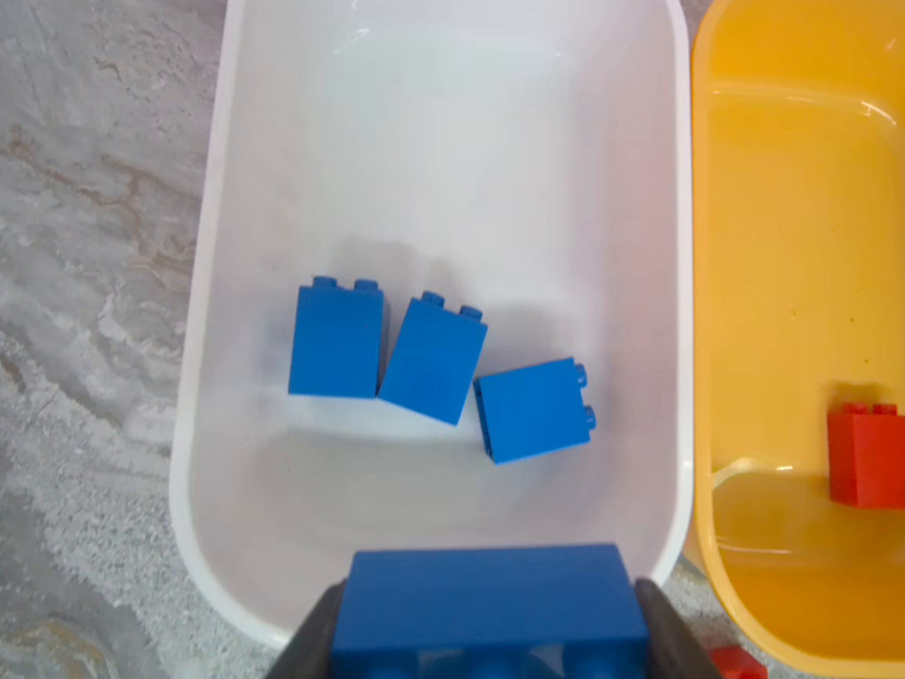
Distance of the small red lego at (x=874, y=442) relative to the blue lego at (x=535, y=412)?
approx. 15.7 cm
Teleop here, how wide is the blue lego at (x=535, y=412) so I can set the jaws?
approx. 4.0 cm
